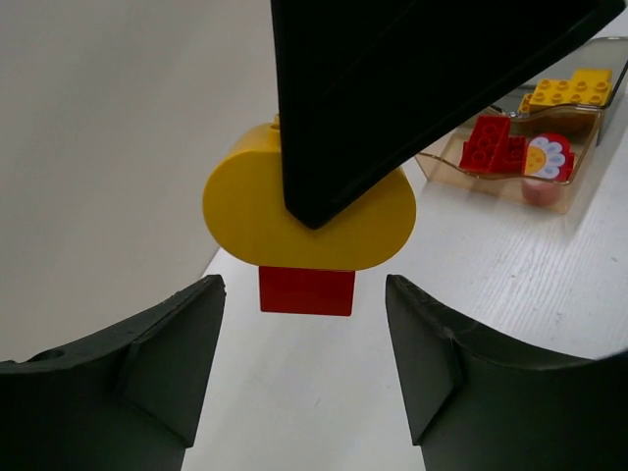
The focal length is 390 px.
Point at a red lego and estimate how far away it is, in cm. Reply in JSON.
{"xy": [306, 290], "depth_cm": 13.1}
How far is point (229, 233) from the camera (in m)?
0.115
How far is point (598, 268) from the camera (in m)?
0.336
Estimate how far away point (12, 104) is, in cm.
35.1
